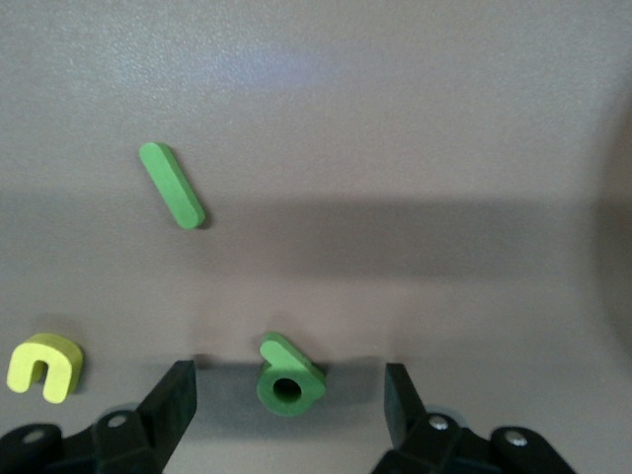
For this image, is the spot at column 604, row 338 less than 0.31 metres away from the camera? Answer yes or no.
yes
Where along the depth axis is the spot at column 539, row 260, counting from the camera in m? Round it. Just the number.
0.15
What margin of depth does the spot at column 317, row 402 have over the spot at column 538, row 178 in m? Round it. Just the number.
0.02
So how far away from us is the spot at column 458, row 231 in this picture in m? Round it. Just the number.
0.14
Camera distance of the spot at column 17, row 394 in m? Round it. Just the number.
0.16
